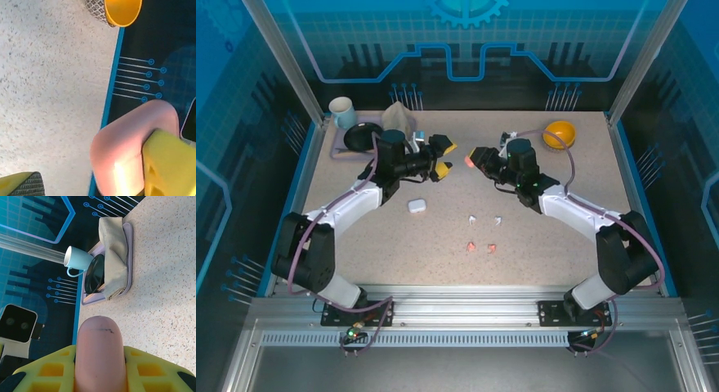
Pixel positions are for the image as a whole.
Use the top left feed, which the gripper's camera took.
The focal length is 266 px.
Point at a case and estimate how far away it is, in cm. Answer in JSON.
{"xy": [127, 154], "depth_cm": 12.9}
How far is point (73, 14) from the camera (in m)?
0.473
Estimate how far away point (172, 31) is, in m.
0.759
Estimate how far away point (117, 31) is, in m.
0.710
